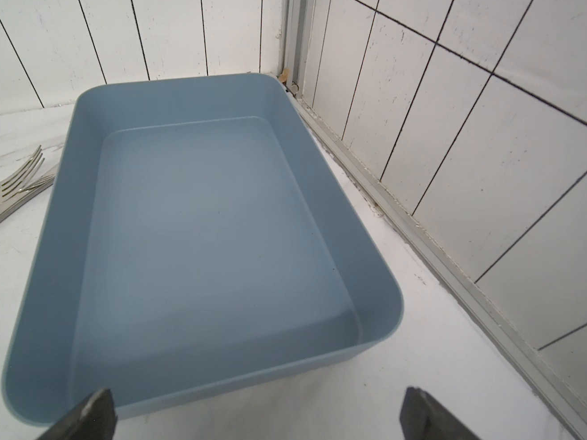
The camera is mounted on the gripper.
Question: how much distance between gripper fingers and the blue-grey storage box at [204, 228]
Answer: 15.0 centimeters

